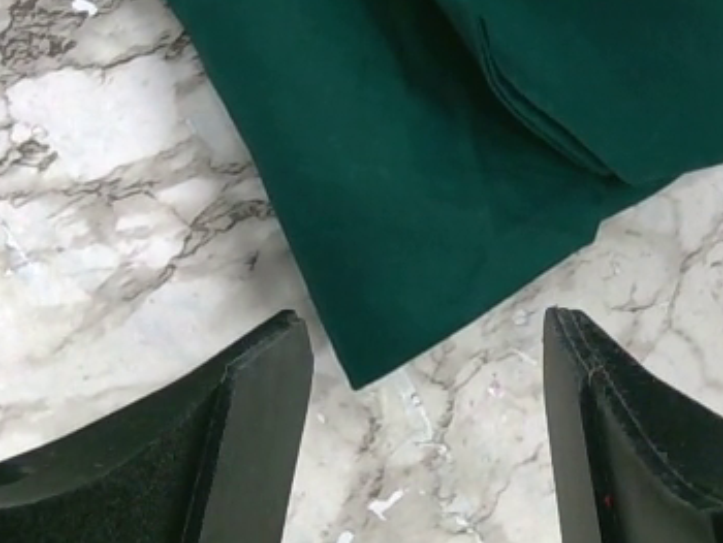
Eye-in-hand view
point [463, 275] depth value = 0.285 m.
depth reading for point [455, 126] = 0.290 m.
point [647, 85] depth from viewpoint = 0.310 m.
estimated depth of point [329, 257] = 0.281 m.
point [509, 285]/point [598, 382] farther from lens = Point [509, 285].
estimated depth of point [697, 341] = 0.393 m.
